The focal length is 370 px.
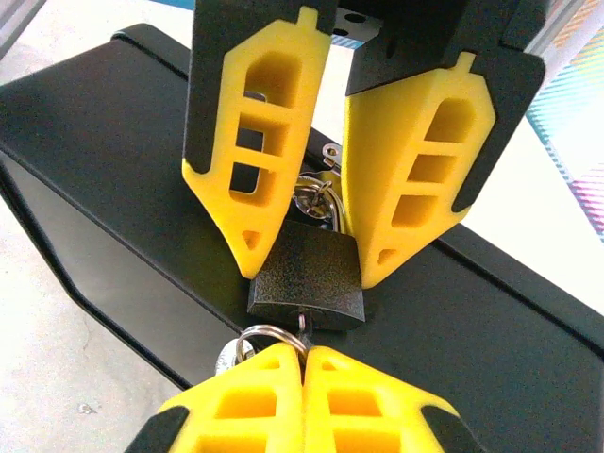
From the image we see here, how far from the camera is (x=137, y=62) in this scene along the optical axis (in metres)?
0.154

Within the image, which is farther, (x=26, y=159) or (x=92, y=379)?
(x=92, y=379)

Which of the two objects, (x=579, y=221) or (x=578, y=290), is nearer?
(x=578, y=290)

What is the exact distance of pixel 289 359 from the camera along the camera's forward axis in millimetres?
81

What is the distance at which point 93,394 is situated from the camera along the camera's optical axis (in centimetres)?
23.2

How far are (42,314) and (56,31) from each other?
1.143ft

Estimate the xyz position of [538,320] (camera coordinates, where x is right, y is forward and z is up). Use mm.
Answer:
(85, 129, -33)

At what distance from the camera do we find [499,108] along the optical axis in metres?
0.084

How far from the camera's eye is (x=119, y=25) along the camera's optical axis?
460 mm

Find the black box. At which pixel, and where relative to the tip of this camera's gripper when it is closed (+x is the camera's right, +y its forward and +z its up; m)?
[113,132], offset (-0.067, 0.038, 0.069)

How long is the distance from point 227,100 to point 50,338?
0.246m

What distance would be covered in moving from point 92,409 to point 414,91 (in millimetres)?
254

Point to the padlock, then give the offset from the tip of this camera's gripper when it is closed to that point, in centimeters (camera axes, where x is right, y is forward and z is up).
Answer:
[307, 274], offset (0.1, 0.9, 2.2)

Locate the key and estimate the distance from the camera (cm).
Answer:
(302, 325), 10.2 cm

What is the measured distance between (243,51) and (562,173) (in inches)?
24.84

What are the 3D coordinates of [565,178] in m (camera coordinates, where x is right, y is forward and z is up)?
(0.397, 0.544, 0.072)

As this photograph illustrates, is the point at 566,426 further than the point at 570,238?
No

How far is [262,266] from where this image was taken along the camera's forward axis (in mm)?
101

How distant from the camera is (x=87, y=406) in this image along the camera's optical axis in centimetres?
22.8

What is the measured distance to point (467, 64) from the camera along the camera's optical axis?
7.8 centimetres
